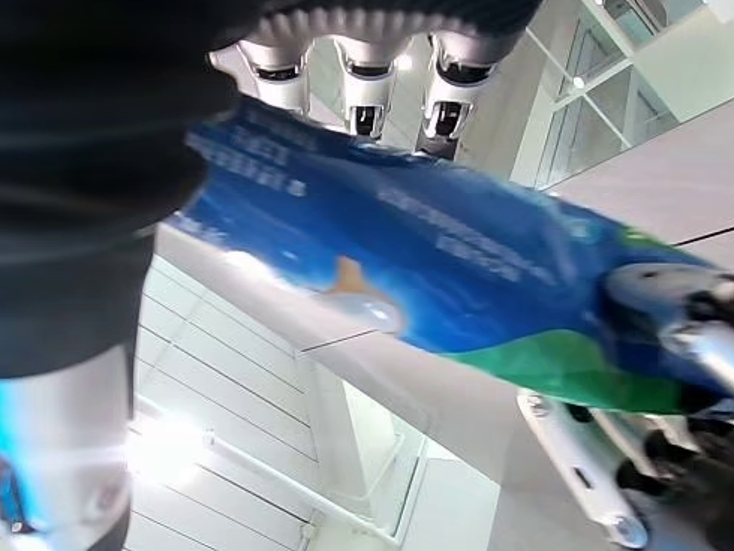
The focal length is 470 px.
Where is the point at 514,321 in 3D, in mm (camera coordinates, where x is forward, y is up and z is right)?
(125, -12, 38)

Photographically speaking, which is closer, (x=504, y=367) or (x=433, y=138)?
(x=504, y=367)

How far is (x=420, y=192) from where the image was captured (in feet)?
0.39

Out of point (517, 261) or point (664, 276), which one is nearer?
point (517, 261)

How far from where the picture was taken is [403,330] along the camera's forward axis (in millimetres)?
126

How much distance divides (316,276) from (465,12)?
0.07 metres

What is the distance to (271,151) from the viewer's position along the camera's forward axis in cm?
11.5

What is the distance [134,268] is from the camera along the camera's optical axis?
6.7 centimetres

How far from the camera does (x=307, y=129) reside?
0.400 feet

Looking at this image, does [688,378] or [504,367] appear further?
[688,378]

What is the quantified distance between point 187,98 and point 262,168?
0.05 m

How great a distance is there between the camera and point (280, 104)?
0.18 metres

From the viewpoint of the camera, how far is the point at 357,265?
0.12 m

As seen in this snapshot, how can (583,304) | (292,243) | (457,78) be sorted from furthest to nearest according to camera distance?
(583,304)
(457,78)
(292,243)

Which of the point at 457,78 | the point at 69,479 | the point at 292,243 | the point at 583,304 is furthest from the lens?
the point at 583,304

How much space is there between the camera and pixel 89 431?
0.07m

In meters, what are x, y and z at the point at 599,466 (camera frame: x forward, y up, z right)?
(0.178, -0.069, 0.084)

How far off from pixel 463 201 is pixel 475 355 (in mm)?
41

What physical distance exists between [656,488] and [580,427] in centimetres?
2.9

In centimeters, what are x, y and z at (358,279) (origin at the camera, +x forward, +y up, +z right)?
(12.0, -0.1, -0.2)

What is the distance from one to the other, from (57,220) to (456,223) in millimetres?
91

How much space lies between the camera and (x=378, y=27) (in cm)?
9.9

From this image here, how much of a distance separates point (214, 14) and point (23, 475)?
7.0cm
